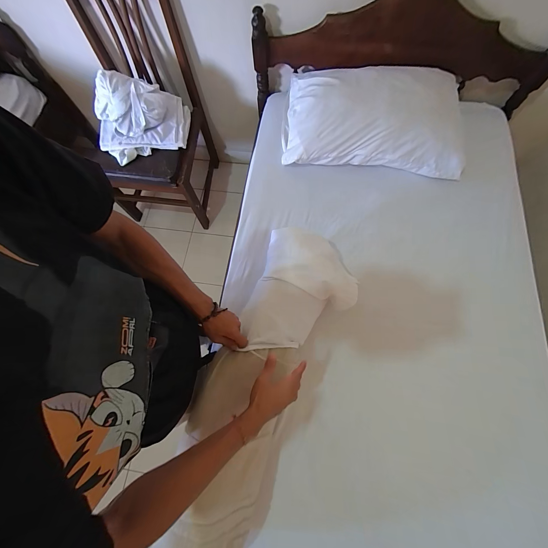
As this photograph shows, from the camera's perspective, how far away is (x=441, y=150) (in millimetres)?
903

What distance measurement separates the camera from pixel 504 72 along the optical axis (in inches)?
37.80

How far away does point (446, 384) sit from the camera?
74.4 cm

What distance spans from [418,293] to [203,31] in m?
1.612

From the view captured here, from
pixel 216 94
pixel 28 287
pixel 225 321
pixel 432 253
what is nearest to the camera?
pixel 28 287

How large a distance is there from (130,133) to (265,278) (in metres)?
0.999

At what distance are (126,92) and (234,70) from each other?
0.717 metres

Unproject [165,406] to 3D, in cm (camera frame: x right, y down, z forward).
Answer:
(-19.1, 23.2, 44.9)

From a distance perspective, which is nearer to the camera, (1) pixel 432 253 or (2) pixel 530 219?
(1) pixel 432 253

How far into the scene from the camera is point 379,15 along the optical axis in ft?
2.813

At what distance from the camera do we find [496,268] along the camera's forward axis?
0.794m

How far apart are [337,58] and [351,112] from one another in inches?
12.26

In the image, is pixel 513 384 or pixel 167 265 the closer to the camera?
pixel 167 265

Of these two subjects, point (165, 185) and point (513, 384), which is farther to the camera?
point (165, 185)

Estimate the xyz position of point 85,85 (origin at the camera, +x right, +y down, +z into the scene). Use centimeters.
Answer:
(-105.7, -105.4, 143.5)

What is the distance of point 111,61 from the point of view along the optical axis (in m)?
1.199

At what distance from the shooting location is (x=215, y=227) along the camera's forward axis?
5.144 feet

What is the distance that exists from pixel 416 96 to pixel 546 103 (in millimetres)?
750

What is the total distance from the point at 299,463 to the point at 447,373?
0.499 m

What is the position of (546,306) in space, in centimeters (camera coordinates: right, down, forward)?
(114.9, 13.8, 107.8)

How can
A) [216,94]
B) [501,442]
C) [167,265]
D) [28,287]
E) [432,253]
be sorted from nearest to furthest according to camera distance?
[28,287] → [167,265] → [501,442] → [432,253] → [216,94]

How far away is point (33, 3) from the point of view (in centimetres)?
111.1

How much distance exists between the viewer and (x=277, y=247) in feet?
2.394
